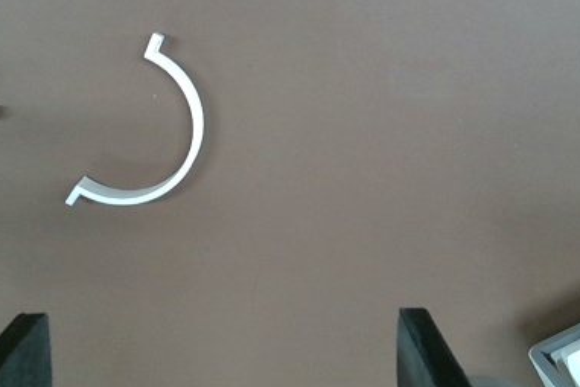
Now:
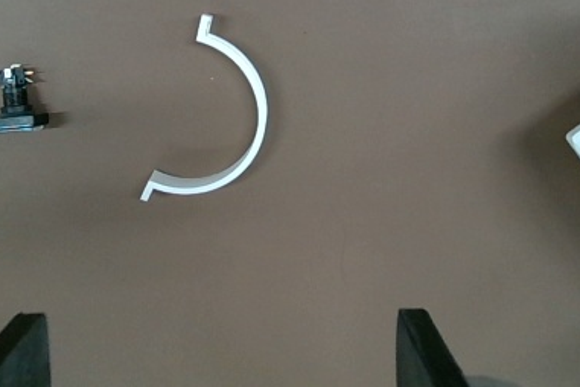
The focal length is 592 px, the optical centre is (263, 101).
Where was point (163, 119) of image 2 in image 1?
[101, 128]
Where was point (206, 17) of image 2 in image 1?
[157, 36]
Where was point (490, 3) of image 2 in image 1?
[426, 65]
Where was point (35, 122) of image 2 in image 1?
out of view
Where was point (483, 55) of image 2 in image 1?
[413, 112]
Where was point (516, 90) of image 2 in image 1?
[440, 150]
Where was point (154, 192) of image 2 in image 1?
[80, 198]
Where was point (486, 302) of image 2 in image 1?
[387, 350]
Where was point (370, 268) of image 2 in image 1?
[280, 303]
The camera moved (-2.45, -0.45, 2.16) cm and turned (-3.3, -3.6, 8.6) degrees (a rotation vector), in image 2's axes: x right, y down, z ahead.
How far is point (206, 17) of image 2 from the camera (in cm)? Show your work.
In image 1: (157, 36)
Lens distortion: small
With the camera's turn undone = (157, 36) rotated by (3.3, 3.6, -8.6) degrees = (183, 16)
Shift in x = 183 - 206 = -23 px
Pixels from centre = 183 - 263 = -80 px
Depth = (focal length * move right - pixels from centre * move ahead) / shift = (592 * (-2.45) - (-80) * 2.16) / (-23) = (-1450.4 - (-172.8)) / (-23) = -1277.6 / (-23) = 55.5 cm
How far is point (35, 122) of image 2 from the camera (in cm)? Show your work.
In image 1: out of view, so can't triangulate
Estimated depth: about 57.4 cm
